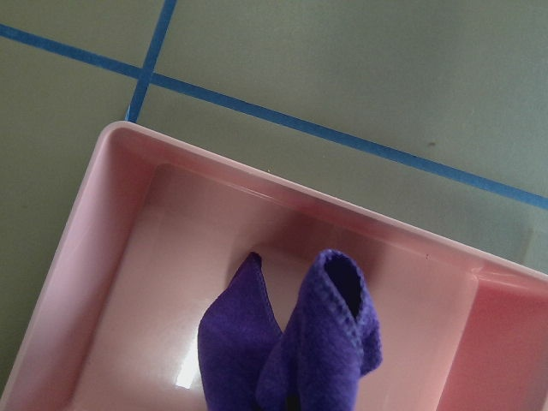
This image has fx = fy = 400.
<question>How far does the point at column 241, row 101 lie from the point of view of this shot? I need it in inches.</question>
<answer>13.7 inches</answer>
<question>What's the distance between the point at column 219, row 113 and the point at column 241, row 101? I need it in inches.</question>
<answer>0.9 inches</answer>
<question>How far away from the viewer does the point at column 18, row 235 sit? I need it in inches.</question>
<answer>13.4 inches</answer>
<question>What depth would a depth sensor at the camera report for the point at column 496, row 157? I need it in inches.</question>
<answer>14.0 inches</answer>
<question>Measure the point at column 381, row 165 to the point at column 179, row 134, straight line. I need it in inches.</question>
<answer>7.1 inches</answer>
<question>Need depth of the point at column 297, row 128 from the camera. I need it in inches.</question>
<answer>13.8 inches</answer>
